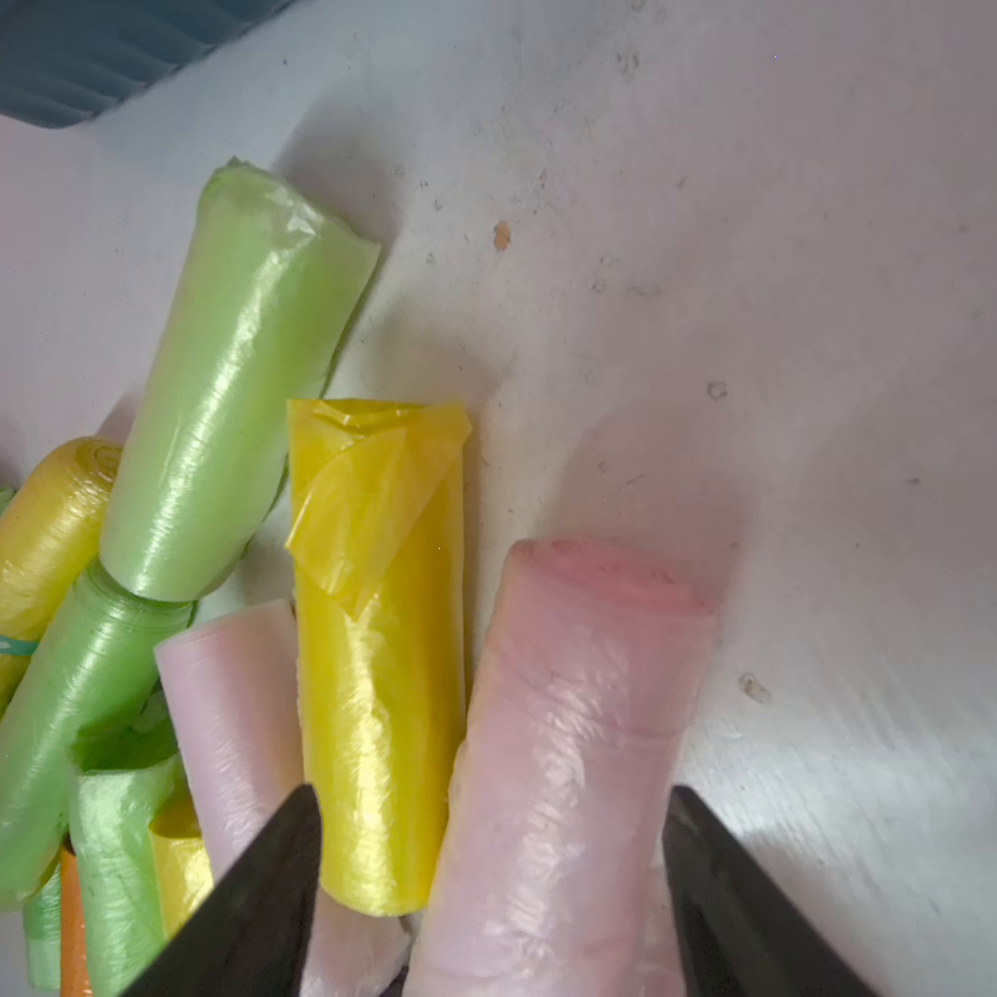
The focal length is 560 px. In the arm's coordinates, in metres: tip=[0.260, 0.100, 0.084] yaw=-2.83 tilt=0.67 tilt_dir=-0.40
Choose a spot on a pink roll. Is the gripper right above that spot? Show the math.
Pink roll: at (572, 758)
Where the gripper would land: (570, 738)
Gap right in the image ≈ 0.001 m
Gap up in the image ≈ -0.004 m
Image right, in the arm's axes = (cos(yaw), sin(yaw)) = (cos(-2.83), sin(-2.83)) = (-0.952, -0.307)
Image up, in the arm's axes = (-sin(yaw), cos(yaw)) = (0.307, -0.952)
Move = gap right × image right + gap up × image up = 0.001 × (-0.952, -0.307) + (-0.004) × (0.307, -0.952) = (-0.002, 0.004) m
Target = tip + move = (0.260, 0.100) + (-0.002, 0.004) = (0.258, 0.104) m
Distance to move = √((-0.002)² + 0.004²) = 0.004 m
Lined up (within 0.02 m)? 0.004 < 0.02, so yes
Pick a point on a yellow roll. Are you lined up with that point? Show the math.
Yellow roll: at (381, 658)
Where the gripper would land: (570, 738)
Gap right in the image ≈ -0.058 m
Gap up in the image ≈ 0.006 m
Image right, in the arm's axes = (cos(yaw), sin(yaw)) = (cos(-2.83), sin(-2.83)) = (-0.952, -0.307)
Image up, in the arm's axes = (-sin(yaw), cos(yaw)) = (0.307, -0.952)
Move = gap right × image right + gap up × image up = -0.058 × (-0.952, -0.307) + 0.006 × (0.307, -0.952) = (0.057, 0.012) m
Target = tip + move = (0.260, 0.100) + (0.057, 0.012) = (0.317, 0.112) m
Distance to move = √(0.057² + 0.012²) = 0.058 m
Lined up (within 0.02 m)? 0.058 ≥ 0.02, so no
